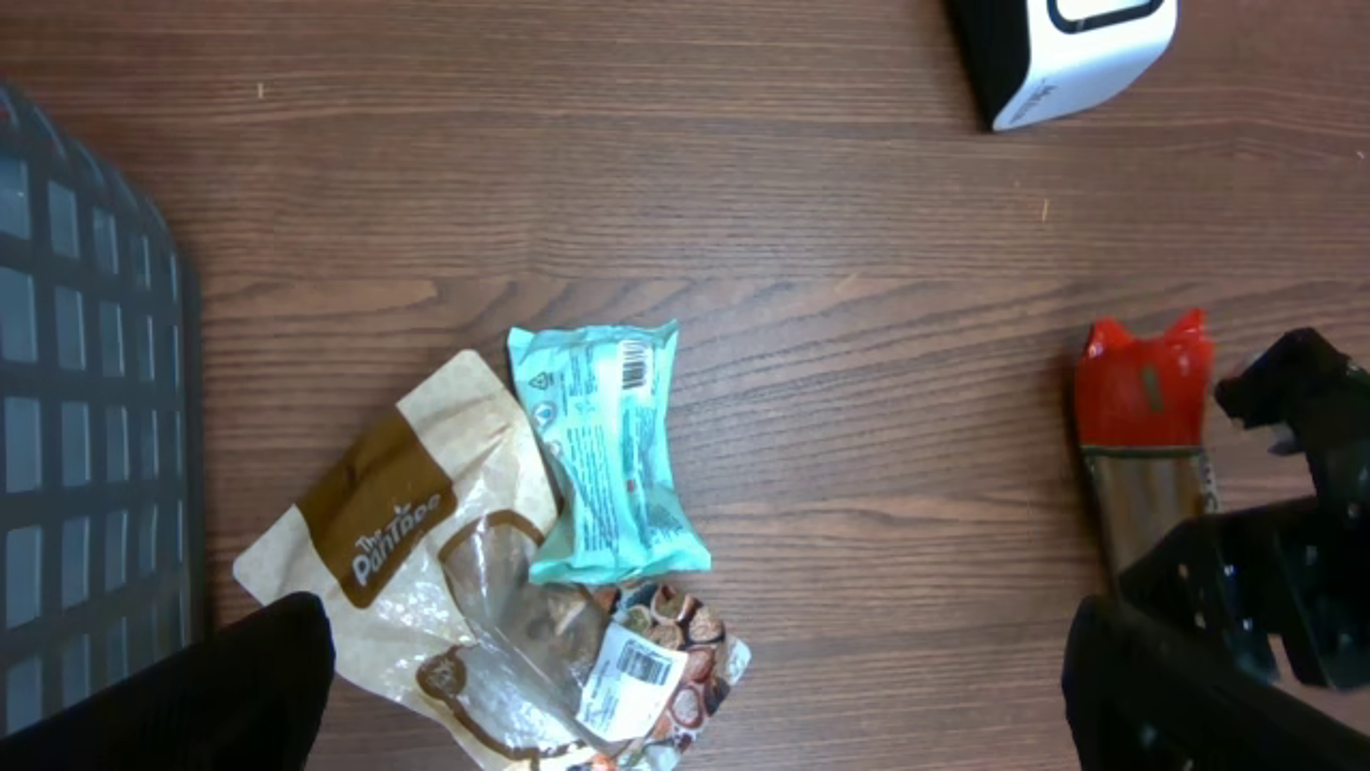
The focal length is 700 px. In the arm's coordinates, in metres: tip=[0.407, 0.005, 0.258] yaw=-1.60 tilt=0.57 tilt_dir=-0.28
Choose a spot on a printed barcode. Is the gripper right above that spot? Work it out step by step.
Printed barcode: pixel (645, 667)
Where the gripper would land: (606, 508)
Error right in the picture ≈ 0.018 m
Error up in the picture ≈ -0.071 m
Picture right, in the arm's axes = (cos(yaw), sin(yaw)) = (cos(-1.60), sin(-1.60)) = (-0.029, -1.000)
Picture up, in the arm's axes = (-sin(yaw), cos(yaw)) = (1.000, -0.029)
Move = error right · picture right + error up · picture up = 0.018 · (-0.029, -1.000) + (-0.071) · (1.000, -0.029) = (-0.072, -0.016) m
Goal = tip + move = (0.407, 0.005) + (-0.072, -0.016) = (0.335, -0.011) m
Distance to move = √((-0.072)² + (-0.016)²) = 0.074 m
Lined up (within 0.02 m)? 0.074 ≥ 0.02, so no
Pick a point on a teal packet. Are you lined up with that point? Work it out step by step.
Teal packet: pixel (591, 373)
Where the gripper would land: (606, 508)
Error right in the picture ≈ -0.008 m
Error up in the picture ≈ 0.063 m
Picture right, in the arm's axes = (cos(yaw), sin(yaw)) = (cos(-1.60), sin(-1.60)) = (-0.029, -1.000)
Picture up, in the arm's axes = (-sin(yaw), cos(yaw)) = (1.000, -0.029)
Move = error right · picture right + error up · picture up = -0.008 · (-0.029, -1.000) + 0.063 · (1.000, -0.029) = (0.063, 0.006) m
Goal = tip + move = (0.407, 0.005) + (0.063, 0.006) = (0.470, 0.011) m
Distance to move = √(0.063² + 0.006²) = 0.063 m
Lined up (within 0.02 m)? 0.063 ≥ 0.02, so no
